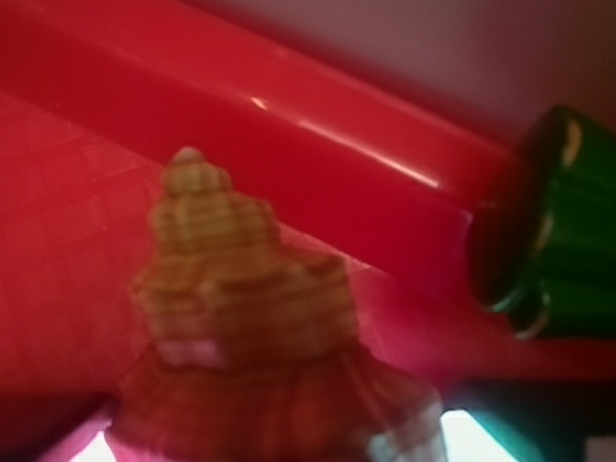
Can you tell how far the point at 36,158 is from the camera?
6.4 centimetres.
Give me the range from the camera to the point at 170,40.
6.1 centimetres.
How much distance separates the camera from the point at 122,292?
6.2 centimetres.
